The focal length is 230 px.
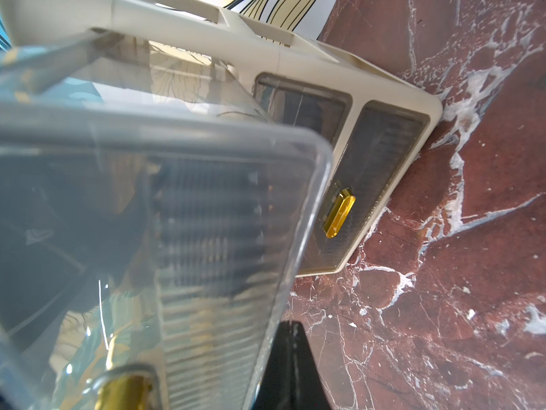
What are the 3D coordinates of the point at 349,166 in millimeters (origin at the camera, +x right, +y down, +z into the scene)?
(63, -29, 184)

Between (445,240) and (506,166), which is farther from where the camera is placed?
(445,240)

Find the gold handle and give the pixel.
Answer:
[121, 390]

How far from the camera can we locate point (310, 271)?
10.62 inches

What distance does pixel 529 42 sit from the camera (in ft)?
0.417

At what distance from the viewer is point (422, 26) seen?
0.194m

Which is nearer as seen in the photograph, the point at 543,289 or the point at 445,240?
the point at 543,289

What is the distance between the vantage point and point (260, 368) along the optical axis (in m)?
0.075

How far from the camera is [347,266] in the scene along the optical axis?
0.948 feet

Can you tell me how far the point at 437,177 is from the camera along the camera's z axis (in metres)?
0.180

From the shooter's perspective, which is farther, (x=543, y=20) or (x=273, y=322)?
(x=543, y=20)

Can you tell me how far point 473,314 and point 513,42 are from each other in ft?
0.554

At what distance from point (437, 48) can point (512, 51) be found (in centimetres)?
5.8

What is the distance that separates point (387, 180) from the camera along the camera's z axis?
0.206 meters

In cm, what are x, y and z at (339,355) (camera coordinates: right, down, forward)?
(8.8, 18.4, 29.9)

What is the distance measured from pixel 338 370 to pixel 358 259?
0.483 feet

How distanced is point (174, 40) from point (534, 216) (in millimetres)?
213

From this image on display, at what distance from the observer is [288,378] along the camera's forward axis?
67mm
